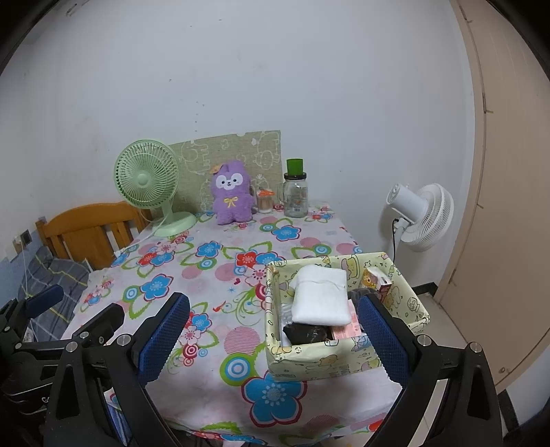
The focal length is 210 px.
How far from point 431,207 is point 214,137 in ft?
2.75

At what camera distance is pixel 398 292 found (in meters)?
0.26

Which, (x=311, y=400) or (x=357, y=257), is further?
(x=357, y=257)

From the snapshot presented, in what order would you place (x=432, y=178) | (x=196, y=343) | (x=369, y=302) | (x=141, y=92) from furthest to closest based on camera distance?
(x=432, y=178), (x=141, y=92), (x=196, y=343), (x=369, y=302)

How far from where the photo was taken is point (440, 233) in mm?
569

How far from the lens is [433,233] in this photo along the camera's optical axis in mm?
585

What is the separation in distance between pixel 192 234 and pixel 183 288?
25.9cm

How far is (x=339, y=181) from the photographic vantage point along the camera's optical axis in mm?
792

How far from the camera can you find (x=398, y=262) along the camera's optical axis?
1018mm

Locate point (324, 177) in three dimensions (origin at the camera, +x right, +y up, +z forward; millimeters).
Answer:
(197, 223, 782)

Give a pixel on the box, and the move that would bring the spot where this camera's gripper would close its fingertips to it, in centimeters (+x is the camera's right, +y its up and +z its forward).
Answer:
(344,358), offset (7.5, -9.5, 6.2)

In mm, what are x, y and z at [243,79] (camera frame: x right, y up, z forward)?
(-104, 546, 589)

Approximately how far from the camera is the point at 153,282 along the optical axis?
43.7 cm

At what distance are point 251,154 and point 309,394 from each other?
0.73 metres

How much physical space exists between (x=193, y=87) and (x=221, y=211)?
478mm

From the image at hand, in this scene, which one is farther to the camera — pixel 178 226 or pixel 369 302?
pixel 178 226

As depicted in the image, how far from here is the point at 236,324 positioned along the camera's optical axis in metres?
0.33

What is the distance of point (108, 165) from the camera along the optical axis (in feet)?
2.19
